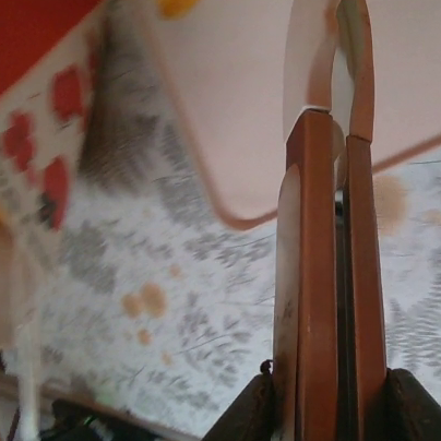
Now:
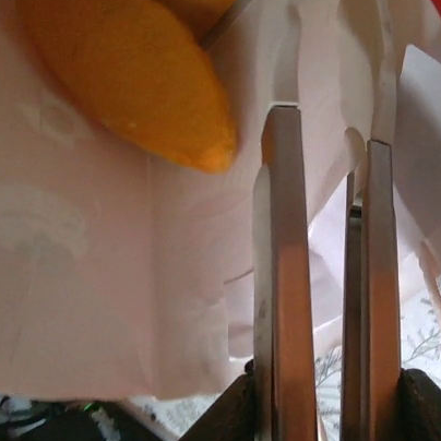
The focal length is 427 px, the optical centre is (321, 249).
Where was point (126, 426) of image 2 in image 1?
[116, 425]
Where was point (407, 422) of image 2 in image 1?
on the gripper
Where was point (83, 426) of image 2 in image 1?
[85, 434]
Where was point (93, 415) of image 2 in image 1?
[90, 424]
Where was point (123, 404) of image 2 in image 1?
[109, 412]
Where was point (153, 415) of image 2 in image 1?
[128, 411]
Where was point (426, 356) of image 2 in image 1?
[232, 291]
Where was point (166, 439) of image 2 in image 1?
[139, 425]
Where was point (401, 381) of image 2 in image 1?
on the gripper
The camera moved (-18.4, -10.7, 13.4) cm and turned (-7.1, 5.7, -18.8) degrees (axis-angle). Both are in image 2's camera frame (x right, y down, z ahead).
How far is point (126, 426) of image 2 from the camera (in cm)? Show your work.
In image 1: (116, 425)
Lens distortion: small
Corrected for the turn = (116, 425) rotated by (7.1, -5.7, 18.8) degrees = (30, 292)
Disparity in y = 292 − 426 = -134 px
Pixels from centre = 292 − 249 = 43 px
Depth = (focal length × move down − pixels from centre × move ahead) / disparity = (427 × (-10.7) − 43 × 13.4) / (-134) = (-4568.9 − 576.2) / (-134) = -5145.1 / (-134) = 38.4 cm
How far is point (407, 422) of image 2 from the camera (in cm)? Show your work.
In image 1: it moves with the camera, so can't triangulate
Estimated depth ≈ 8.1 cm
